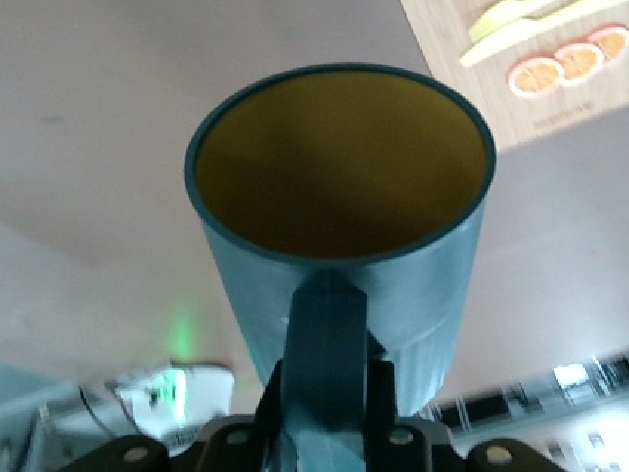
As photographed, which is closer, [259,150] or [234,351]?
[259,150]

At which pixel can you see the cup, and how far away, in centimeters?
[342, 213], 19.7 centimeters

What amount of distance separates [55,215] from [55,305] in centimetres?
23.3

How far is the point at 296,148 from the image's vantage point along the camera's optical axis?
181 mm

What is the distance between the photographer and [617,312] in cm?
123.5

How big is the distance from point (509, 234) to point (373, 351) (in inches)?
31.25

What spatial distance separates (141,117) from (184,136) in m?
0.049

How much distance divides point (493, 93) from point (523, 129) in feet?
0.273

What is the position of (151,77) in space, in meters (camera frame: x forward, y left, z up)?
(0.553, 0.154, 0.151)

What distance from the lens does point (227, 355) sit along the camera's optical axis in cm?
113.9

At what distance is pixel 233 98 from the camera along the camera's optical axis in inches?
6.50

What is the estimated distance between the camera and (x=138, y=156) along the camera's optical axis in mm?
643

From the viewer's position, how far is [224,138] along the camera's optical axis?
0.545 feet

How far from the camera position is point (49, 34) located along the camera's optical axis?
502mm

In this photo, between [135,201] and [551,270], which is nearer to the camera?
[135,201]

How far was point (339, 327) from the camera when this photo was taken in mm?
122

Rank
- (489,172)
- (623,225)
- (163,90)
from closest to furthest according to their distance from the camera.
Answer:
(489,172) < (163,90) < (623,225)

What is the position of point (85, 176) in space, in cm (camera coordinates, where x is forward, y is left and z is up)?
(66.2, 25.4, 6.7)
